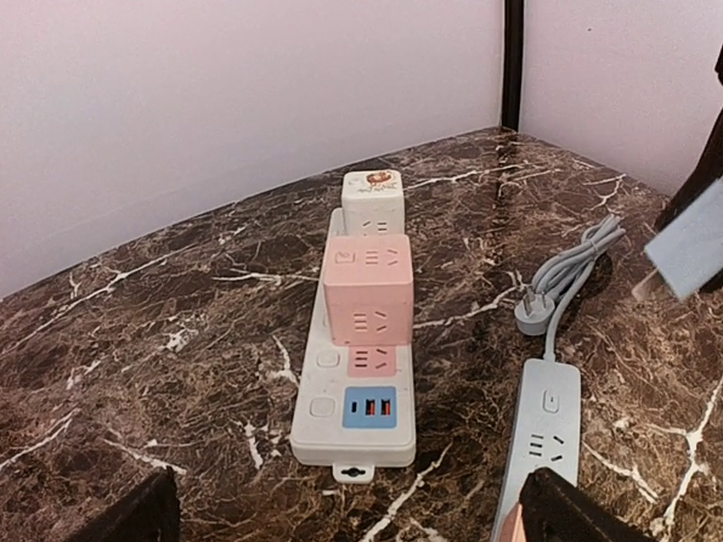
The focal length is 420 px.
The depth of the surface at x=360, y=497 is 9 inches.
Checking the surface at x=670, y=95 against the surface at x=593, y=340, the one with less depth is the surface at x=593, y=340.
The surface at x=71, y=467 lies at roughly 10 inches from the camera.
Of the two, the surface at x=404, y=421 and the surface at x=112, y=344, the one nearest the camera is the surface at x=404, y=421.
The distance separating the surface at x=404, y=421 and the surface at x=593, y=340 is roughly 8 inches.
The camera sees the surface at x=611, y=344 at a depth of 13 inches.
